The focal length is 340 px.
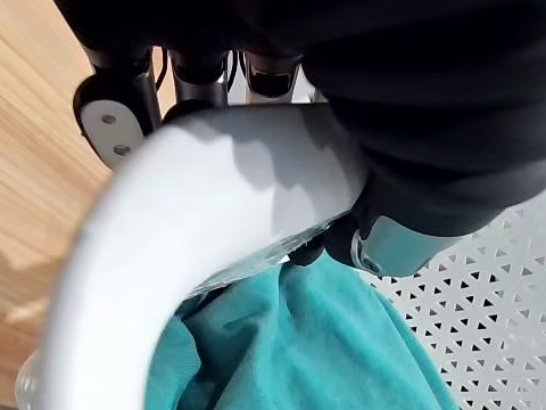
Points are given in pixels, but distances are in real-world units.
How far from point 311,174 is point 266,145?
0.01 metres

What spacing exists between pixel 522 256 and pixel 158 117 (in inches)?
8.95

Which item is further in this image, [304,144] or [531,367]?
[531,367]

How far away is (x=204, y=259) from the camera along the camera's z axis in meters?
0.06

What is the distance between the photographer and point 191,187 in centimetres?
6.1

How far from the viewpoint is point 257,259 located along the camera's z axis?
3.18 inches

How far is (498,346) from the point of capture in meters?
0.23

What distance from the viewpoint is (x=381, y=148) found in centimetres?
6.3

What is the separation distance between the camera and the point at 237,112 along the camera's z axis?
0.07m

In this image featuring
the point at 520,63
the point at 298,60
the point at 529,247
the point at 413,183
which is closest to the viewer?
the point at 520,63

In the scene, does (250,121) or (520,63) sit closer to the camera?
(520,63)

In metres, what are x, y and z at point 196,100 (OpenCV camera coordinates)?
(-0.023, -0.032, 0.106)

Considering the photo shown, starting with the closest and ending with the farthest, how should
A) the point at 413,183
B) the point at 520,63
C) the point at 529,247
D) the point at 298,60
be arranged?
the point at 520,63, the point at 413,183, the point at 298,60, the point at 529,247

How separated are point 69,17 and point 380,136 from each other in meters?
0.06

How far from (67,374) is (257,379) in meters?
0.06

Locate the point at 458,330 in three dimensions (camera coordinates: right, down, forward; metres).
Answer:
(0.132, 0.089, 0.243)

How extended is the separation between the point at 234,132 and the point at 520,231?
8.56 inches

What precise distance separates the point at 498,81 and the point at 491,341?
0.815 ft

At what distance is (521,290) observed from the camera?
0.22m

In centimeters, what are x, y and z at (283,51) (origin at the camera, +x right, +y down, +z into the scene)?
(0.2, -3.0, 6.8)

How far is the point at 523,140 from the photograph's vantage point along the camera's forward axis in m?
0.05

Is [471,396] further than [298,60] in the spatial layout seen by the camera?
Yes

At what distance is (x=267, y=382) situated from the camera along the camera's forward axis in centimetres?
10.3
